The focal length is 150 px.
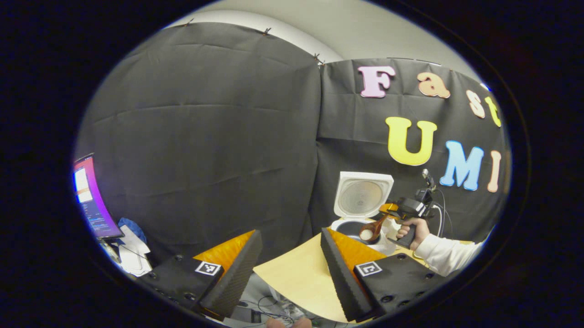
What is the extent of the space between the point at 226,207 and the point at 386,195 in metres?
0.82

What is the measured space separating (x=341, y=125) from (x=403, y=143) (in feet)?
1.63

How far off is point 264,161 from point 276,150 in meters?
0.12

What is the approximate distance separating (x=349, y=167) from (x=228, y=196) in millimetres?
850

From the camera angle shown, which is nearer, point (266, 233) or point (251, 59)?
point (251, 59)

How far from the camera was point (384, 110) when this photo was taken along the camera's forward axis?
79.2 cm

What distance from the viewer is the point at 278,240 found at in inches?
40.39

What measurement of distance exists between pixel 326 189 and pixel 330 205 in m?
0.16

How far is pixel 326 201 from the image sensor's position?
117.1 cm

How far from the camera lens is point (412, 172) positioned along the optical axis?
710mm

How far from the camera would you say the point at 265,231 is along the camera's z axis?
91.9 centimetres

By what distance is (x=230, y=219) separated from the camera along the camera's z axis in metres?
0.72

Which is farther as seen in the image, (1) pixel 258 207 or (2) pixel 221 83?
(1) pixel 258 207

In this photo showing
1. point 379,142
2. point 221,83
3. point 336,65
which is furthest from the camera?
point 336,65

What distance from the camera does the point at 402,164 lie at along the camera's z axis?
75.4cm

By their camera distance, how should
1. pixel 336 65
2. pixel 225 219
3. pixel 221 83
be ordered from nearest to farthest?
pixel 221 83 < pixel 225 219 < pixel 336 65

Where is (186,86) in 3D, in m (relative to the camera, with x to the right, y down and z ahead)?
(-0.491, -0.423, 0.438)

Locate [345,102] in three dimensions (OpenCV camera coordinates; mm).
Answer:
(419, -576, 992)

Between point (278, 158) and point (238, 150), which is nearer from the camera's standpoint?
point (238, 150)

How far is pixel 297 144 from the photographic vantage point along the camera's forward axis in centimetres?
100.9

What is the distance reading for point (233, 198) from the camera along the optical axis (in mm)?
732

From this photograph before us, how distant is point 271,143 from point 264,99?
0.31 m

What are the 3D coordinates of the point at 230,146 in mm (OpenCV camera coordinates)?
(-311, -113, 682)
